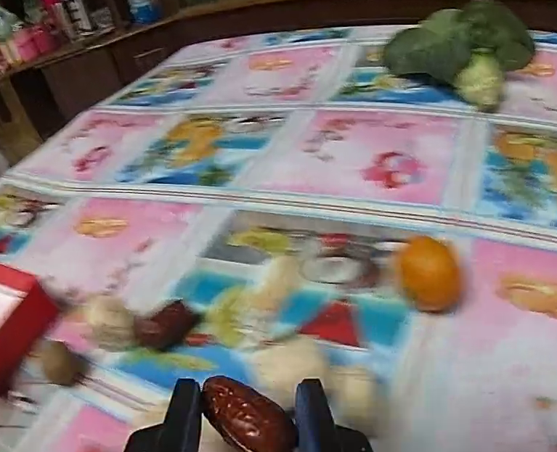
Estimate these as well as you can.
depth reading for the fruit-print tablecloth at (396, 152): 300 millimeters
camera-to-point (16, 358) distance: 205 millimeters
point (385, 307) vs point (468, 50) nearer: point (385, 307)
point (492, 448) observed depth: 132 millimeters
